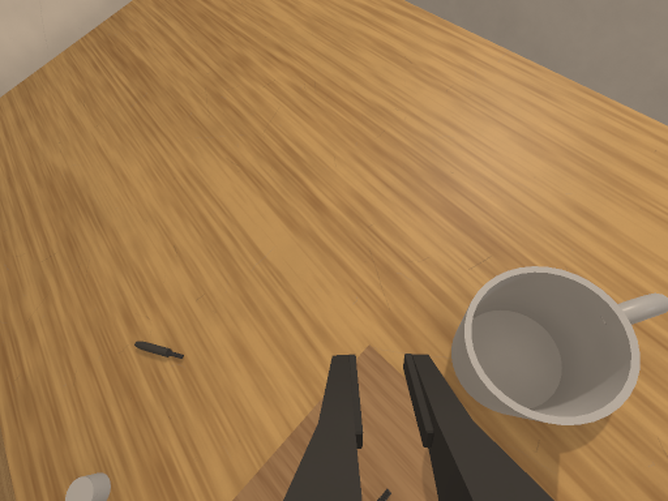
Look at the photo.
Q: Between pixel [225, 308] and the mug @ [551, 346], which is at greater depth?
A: Pixel [225, 308]
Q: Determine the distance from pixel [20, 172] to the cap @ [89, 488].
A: 39.0 centimetres
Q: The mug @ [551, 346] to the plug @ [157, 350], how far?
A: 28.8 centimetres
